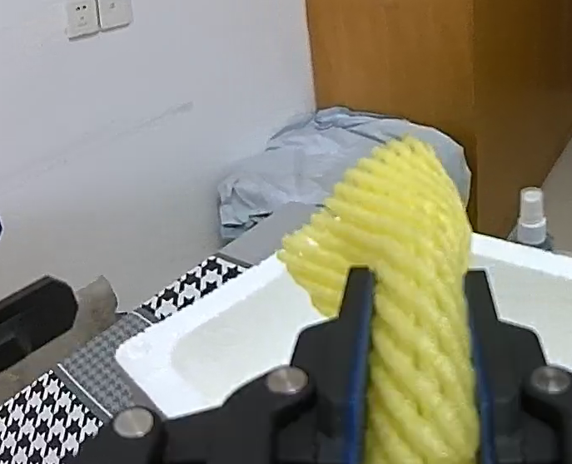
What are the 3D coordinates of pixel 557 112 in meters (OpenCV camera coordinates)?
(1.311, -0.568, 2.183)

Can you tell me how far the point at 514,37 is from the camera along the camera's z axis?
1.520 m

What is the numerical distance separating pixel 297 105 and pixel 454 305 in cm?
163.1

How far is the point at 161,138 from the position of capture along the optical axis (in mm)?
1307

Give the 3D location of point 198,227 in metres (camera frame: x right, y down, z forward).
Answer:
(-0.255, -0.008, 1.474)

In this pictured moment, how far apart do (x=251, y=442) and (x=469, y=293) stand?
58mm

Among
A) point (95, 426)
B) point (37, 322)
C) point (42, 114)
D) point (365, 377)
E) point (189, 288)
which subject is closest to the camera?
point (365, 377)

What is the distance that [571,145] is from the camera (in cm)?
246.1

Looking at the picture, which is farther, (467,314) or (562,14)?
(562,14)

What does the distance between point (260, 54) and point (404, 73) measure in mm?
445

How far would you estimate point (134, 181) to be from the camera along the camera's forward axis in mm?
1278

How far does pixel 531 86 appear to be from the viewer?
1.775 meters

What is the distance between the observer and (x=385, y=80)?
1.510 metres

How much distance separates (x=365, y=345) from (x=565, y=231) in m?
2.000

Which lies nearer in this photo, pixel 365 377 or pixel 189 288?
pixel 365 377

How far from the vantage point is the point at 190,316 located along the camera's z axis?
9.27 inches

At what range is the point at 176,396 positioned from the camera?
0.189 meters

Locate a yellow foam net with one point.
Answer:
(406, 334)
